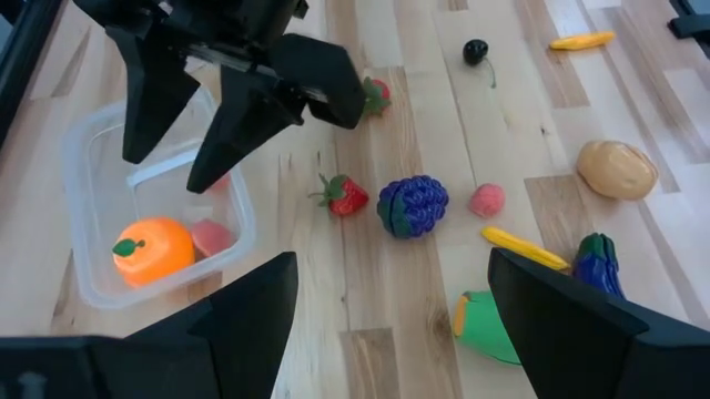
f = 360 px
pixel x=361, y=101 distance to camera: 7.9in
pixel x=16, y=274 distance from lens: 11.4in
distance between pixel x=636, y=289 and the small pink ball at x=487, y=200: 5.2in
